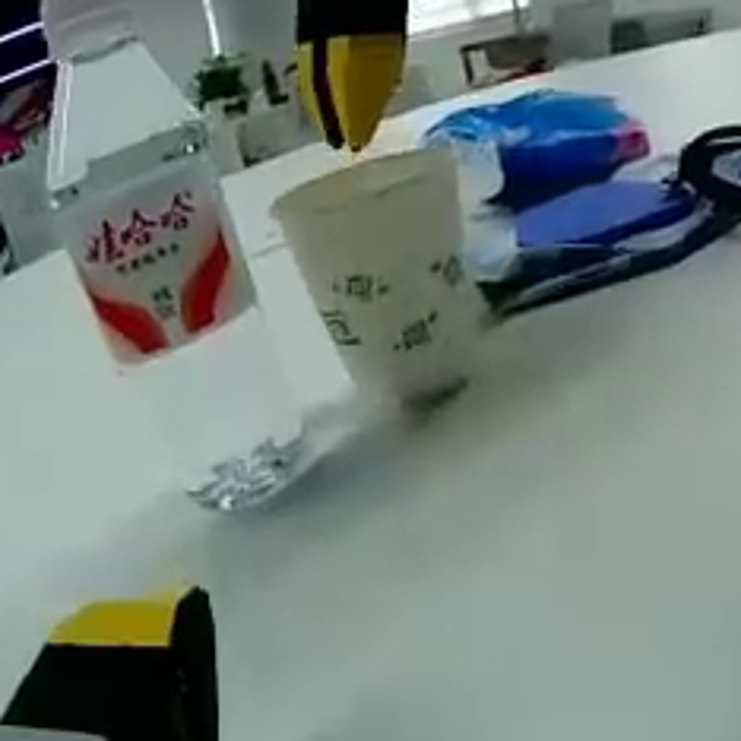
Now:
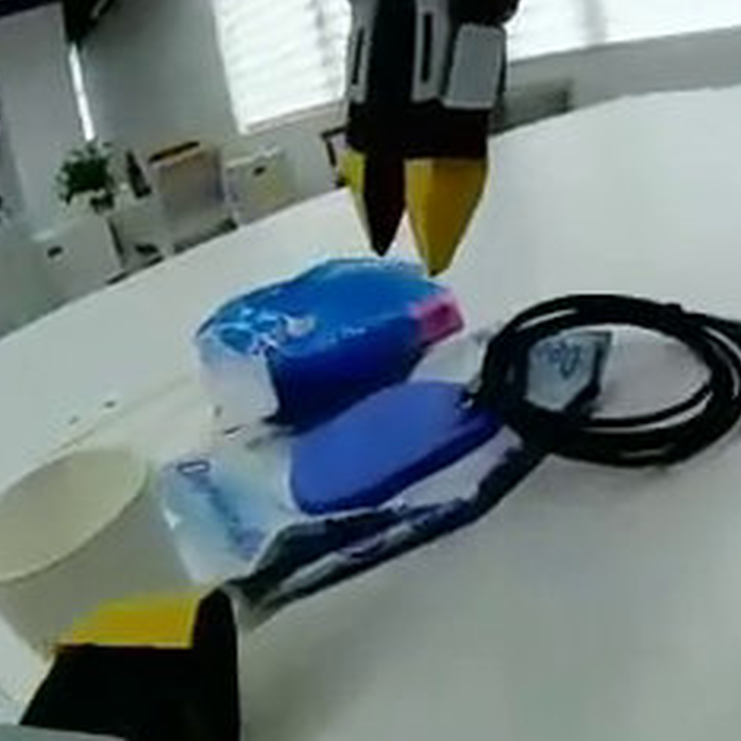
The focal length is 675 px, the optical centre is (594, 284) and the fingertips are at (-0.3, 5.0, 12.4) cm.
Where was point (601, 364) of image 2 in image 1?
out of view
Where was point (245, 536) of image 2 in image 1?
[486, 265]
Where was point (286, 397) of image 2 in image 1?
[510, 179]
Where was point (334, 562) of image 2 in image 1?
[565, 281]
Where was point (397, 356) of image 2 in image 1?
[597, 165]
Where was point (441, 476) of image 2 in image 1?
[649, 235]
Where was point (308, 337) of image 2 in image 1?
[527, 140]
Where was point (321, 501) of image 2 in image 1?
[552, 242]
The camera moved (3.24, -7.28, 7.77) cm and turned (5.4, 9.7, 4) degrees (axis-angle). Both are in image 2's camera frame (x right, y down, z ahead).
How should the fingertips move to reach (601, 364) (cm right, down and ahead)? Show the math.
Match in image 1: out of view, so can't triangulate
Depth ≈ 32.2 cm
Right of the camera = (x - centre x) × depth / focal length = (601 - 594) × 32.2 / 675 = 0.3 cm
Down from the camera = (y - centre y) × depth / focal length = (364 - 284) × 32.2 / 675 = 3.8 cm
From the fingertips = (right, down, depth) - fingertips = (0.3, 3.8, 32.2) - (-0.3, 5.0, 12.4) = (0.6, -1.2, 19.8) cm
Between the fingers? no
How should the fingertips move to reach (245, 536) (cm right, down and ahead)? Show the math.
Match in image 1: (486, 265)
Lens distortion: too large to triangulate
Depth ≈ 22.2 cm
Right of the camera ≈ -13.5 cm
Down from the camera ≈ 9.7 cm
From the fingertips = (right, down, depth) - fingertips = (-13.5, 9.7, 22.2) - (-0.3, 5.0, 12.4) = (-13.2, 4.7, 9.8) cm
Between the fingers? no
